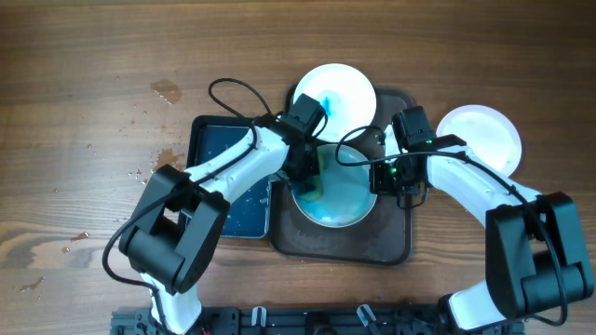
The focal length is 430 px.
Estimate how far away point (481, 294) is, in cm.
57.4
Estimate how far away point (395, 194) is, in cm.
82.3
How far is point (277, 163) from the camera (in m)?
0.621
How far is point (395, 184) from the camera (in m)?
0.801
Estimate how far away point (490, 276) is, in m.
0.493
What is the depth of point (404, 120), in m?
0.738
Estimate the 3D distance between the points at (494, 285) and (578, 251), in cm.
9.4
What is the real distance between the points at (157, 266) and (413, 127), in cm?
46.7
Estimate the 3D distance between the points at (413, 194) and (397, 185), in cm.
5.2
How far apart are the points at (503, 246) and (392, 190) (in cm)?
37.0
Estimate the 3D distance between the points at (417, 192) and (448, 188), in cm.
22.5
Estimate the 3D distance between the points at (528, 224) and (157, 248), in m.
0.423
